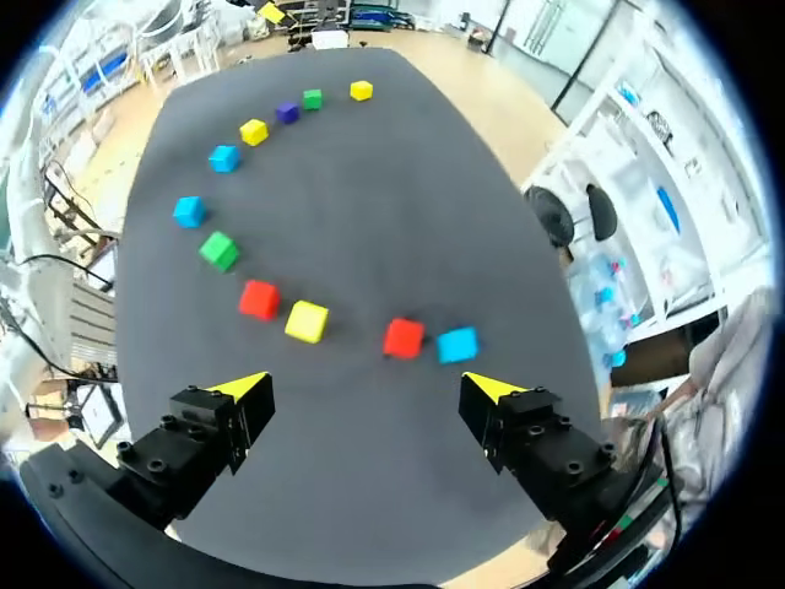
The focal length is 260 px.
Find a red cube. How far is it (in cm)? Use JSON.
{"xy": [405, 336], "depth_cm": 25.0}
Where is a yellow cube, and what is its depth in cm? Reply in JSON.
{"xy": [307, 322], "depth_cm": 24.0}
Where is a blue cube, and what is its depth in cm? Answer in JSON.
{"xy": [459, 346], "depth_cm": 25.5}
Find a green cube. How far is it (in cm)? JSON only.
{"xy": [218, 250], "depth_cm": 24.9}
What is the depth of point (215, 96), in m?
0.387
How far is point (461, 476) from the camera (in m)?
0.234
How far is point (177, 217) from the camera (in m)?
0.260
